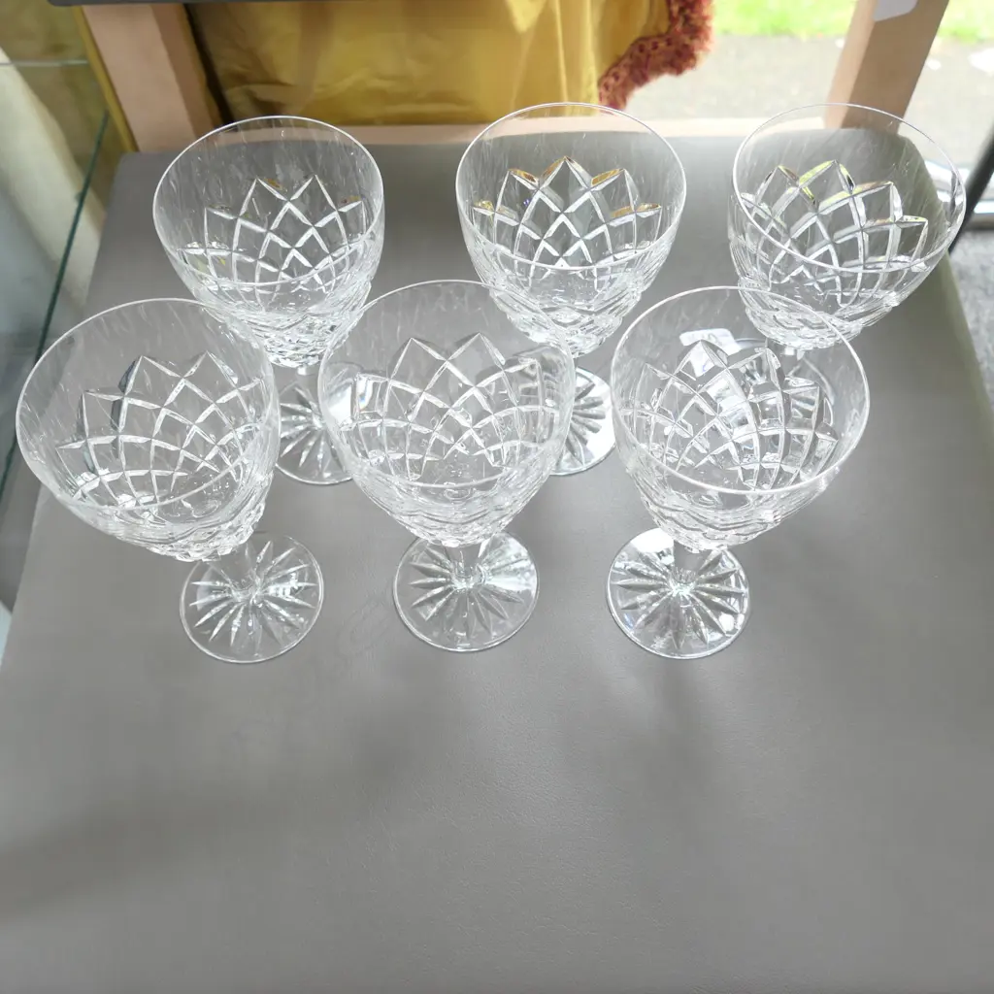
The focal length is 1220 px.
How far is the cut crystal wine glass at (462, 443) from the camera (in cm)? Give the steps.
Edge pixels: (448, 280), (448, 651)
Actual span ≈ 13.7 cm
Span in pixels = 651 - 280 = 371 px
Distance from the camera = focal length * actual span / span in pixels = 1220 * 13.7 / 371 = 45.1 cm
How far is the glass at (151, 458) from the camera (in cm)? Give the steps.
Edge pixels: (60, 336), (320, 611)
Actual span ≈ 13.9 cm
Span in pixels = sqrt((320 - 60)^2 + (611 - 336)^2) = 378 px
Distance from the camera = focal length * actual span / span in pixels = 1220 * 13.9 / 378 = 44.9 cm
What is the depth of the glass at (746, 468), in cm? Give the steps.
Edge pixels: (722, 287), (722, 651)
Actual span ≈ 13.4 cm
Span in pixels = 651 - 287 = 364 px
Distance from the camera = focal length * actual span / span in pixels = 1220 * 13.4 / 364 = 44.9 cm
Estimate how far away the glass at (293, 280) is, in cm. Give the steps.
Edge pixels: (293, 116), (293, 480)
Actual span ≈ 14.6 cm
Span in pixels = 480 - 116 = 364 px
Distance from the camera = focal length * actual span / span in pixels = 1220 * 14.6 / 364 = 48.9 cm
